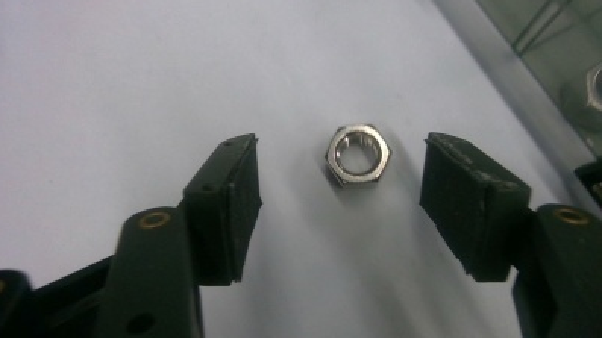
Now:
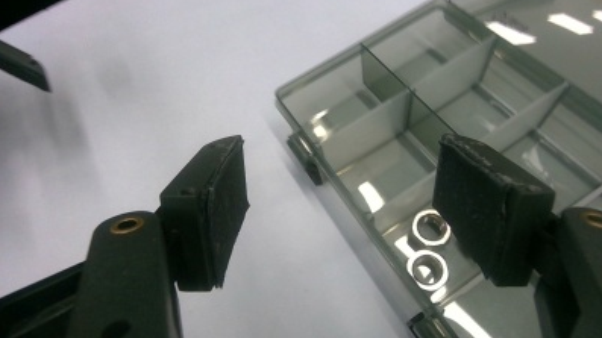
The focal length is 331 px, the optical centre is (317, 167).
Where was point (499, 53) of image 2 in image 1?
out of view
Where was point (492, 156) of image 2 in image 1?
on the gripper
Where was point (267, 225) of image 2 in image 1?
[345, 28]
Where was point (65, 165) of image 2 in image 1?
out of view
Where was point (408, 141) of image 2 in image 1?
out of view
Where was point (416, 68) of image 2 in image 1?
out of view
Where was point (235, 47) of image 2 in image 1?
out of view
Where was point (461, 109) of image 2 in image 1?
out of view
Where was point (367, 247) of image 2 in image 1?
[505, 66]
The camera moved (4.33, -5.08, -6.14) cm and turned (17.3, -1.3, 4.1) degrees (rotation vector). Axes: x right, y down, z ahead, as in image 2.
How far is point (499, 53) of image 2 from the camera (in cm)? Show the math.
Same point in image 1: out of view, so can't triangulate
Estimated depth ≈ 20.0 cm
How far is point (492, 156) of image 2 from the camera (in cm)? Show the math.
Same point in image 1: it moves with the camera, so can't triangulate
Estimated depth ≈ 8.6 cm
